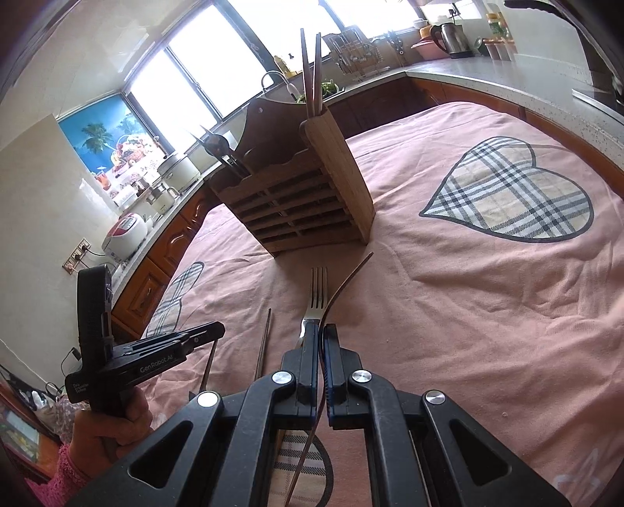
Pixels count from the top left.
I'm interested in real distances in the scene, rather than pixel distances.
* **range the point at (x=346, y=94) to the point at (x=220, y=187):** 1.117 m
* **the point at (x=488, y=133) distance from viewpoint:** 0.249 m
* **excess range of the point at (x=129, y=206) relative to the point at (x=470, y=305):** 1.229 m
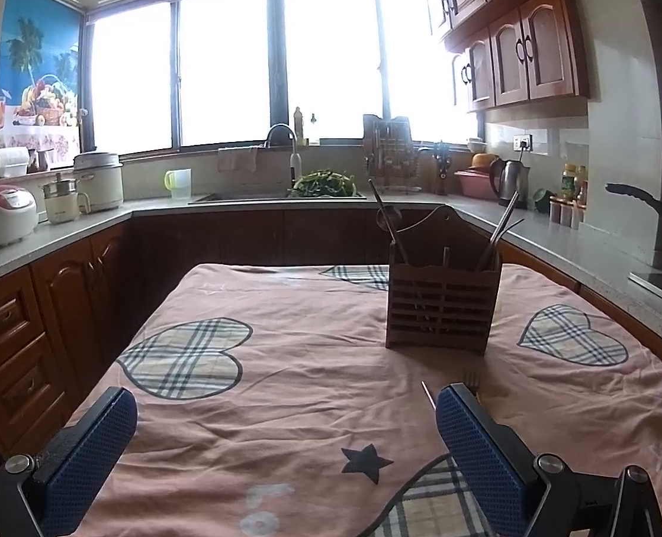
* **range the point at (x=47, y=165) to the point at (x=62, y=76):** 0.707 m
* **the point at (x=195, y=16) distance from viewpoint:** 1.877 m
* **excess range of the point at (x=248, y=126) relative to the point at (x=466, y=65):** 0.463 m
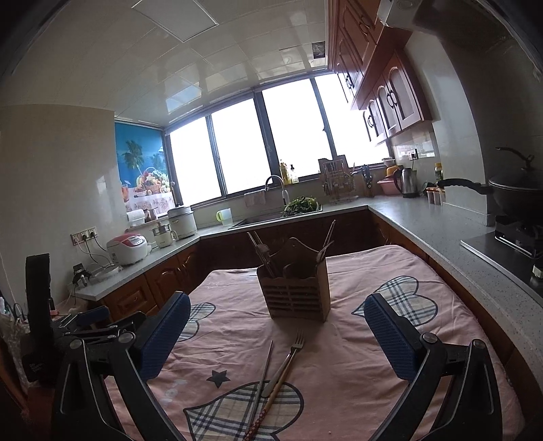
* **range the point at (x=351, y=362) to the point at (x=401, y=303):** 0.195 m
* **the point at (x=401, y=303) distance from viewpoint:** 0.392 m
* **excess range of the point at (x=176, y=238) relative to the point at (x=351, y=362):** 1.423 m
